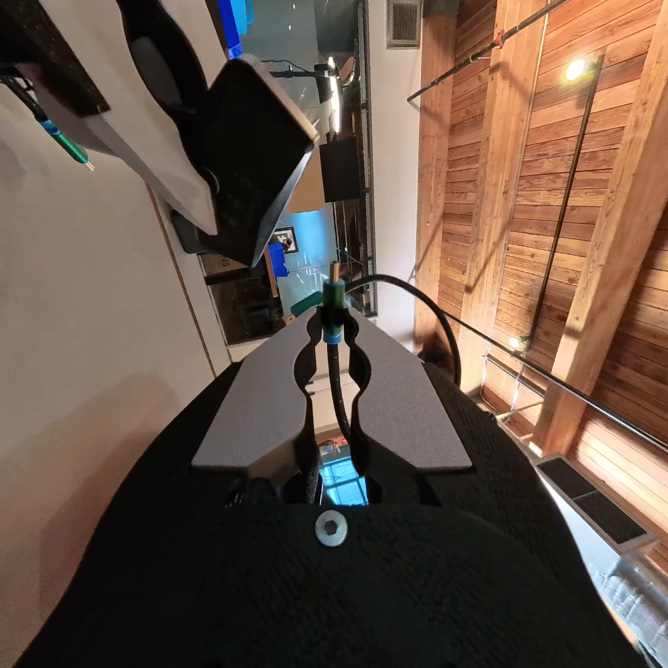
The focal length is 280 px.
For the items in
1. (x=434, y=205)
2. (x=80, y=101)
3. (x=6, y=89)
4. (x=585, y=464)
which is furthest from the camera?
(x=434, y=205)

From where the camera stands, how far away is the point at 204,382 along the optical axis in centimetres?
49.7

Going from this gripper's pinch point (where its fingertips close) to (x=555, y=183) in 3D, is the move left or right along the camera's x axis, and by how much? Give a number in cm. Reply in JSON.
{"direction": "right", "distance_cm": 196.3}

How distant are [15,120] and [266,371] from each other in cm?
27.5

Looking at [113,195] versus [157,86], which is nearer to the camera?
[157,86]

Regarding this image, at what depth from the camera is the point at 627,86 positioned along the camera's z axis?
1896 mm

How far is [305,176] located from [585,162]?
2.305m

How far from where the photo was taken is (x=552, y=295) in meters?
2.709

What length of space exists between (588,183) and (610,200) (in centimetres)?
59.3

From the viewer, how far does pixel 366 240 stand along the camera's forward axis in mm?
4138

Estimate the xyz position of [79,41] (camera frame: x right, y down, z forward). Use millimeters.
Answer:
(-75, -86, 82)

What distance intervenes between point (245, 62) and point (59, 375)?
0.711 ft

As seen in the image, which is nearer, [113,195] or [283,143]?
[283,143]

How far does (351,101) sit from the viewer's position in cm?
347.1

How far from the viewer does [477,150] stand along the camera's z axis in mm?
3227

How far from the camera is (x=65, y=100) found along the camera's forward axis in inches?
3.46

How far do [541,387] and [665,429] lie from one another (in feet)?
3.306

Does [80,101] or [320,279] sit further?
[320,279]

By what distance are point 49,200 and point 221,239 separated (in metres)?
0.165

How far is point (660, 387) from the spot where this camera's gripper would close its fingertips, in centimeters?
307.5

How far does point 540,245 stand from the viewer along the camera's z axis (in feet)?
8.981

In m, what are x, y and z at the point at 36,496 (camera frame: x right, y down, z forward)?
(-0.166, 0.091, 0.156)

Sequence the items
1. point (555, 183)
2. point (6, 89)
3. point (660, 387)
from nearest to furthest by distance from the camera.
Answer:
point (6, 89), point (660, 387), point (555, 183)

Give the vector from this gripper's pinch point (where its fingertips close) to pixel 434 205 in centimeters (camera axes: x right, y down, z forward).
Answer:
(142.7, -180.3, 381.7)

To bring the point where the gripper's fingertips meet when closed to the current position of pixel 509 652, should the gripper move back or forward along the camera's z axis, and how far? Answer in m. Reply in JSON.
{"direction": "back", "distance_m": 0.116}

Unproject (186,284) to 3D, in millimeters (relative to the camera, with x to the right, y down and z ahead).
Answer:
(-267, -90, 507)

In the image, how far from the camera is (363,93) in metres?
3.393
